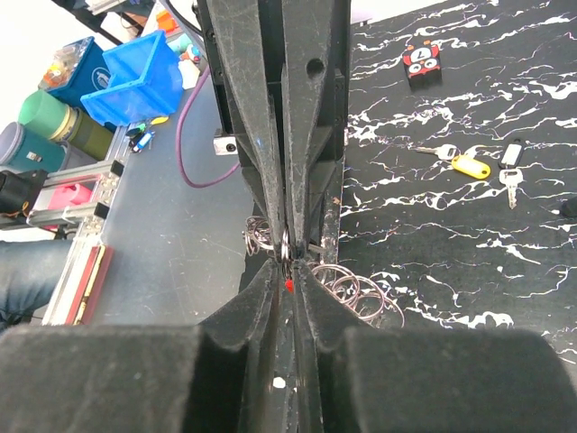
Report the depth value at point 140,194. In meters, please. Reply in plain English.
The distance between the lens and point 140,194 is 0.751 meters.
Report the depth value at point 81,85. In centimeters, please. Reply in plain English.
In this image, the depth of point 81,85 is roughly 199.1 centimeters.
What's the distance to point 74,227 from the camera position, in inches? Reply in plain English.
The range from the camera to point 74,227 is 34.9 inches.
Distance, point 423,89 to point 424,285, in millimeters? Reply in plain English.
The real-world distance between point 423,89 and point 424,285 is approximately 308 millimeters.
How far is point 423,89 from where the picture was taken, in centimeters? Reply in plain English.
Seen from the camera, point 423,89 lies at a depth of 54.4 centimeters.
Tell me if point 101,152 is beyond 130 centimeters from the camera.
yes
